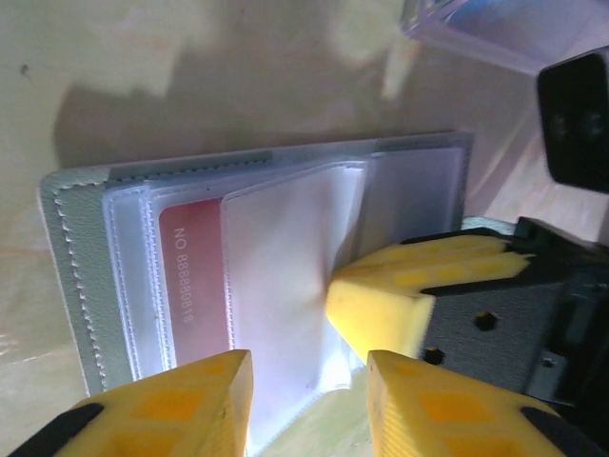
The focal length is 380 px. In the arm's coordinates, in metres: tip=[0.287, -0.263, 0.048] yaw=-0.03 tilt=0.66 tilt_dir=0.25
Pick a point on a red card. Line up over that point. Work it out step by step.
Red card: at (190, 286)
Spot straight below the gripper: (258, 301)
Gap right in the picture ~ -0.020 m
Gap up in the picture ~ 0.011 m
Picture right, in the arm's axes = (cos(yaw), sin(yaw)) = (cos(-0.03), sin(-0.03)) = (1.000, -0.030)
Picture up, in the arm's axes = (-sin(yaw), cos(yaw)) = (0.030, 1.000)
Move = gap right * picture right + gap up * picture up = -0.020 * (1.000, -0.030) + 0.011 * (0.030, 1.000) = (-0.020, 0.012) m
Target = tip + move = (0.287, -0.263) + (-0.020, 0.012) = (0.267, -0.251) m
Distance to move = sqrt((-0.020)**2 + 0.012**2) = 0.023 m
Lined up to begin with (within 0.02 m)? 0.023 >= 0.02, so no
